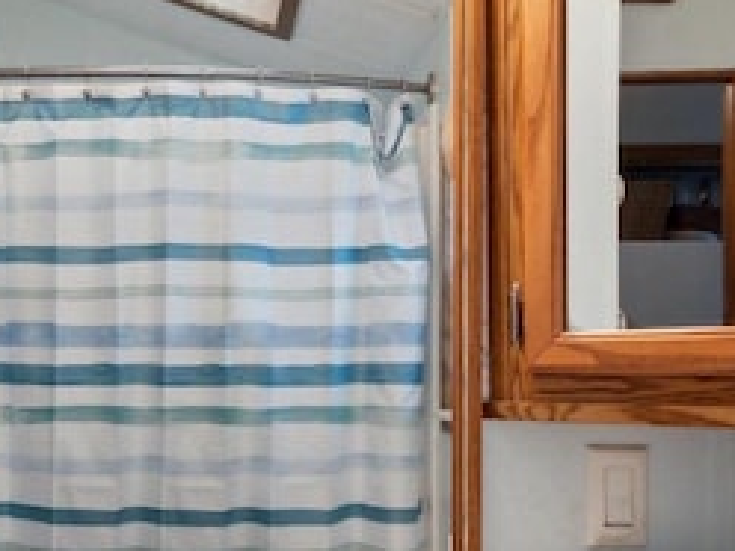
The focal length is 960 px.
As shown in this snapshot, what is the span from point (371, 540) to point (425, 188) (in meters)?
0.46

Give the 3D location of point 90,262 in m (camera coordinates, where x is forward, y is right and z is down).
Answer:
(1.23, -0.36, -0.02)

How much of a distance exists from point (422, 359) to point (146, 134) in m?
0.47

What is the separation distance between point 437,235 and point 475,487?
1.08ft

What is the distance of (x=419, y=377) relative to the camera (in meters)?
1.30

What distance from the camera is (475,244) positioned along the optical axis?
1.30 m

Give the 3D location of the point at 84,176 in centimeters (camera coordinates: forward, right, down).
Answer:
(125, -37, -13)

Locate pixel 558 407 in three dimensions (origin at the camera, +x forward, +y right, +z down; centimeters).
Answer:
(120, 22, 16)

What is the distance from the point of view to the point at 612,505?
4.32 feet

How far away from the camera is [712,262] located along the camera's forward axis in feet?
3.75

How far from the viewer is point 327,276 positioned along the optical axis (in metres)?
1.29

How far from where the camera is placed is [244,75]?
128 cm

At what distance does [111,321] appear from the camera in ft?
4.04

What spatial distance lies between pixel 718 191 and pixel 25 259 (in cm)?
81

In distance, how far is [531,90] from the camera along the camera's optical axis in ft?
4.13

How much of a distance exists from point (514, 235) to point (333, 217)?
22cm

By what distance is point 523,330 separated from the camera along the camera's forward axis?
1.24 metres

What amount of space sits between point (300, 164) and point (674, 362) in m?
0.51
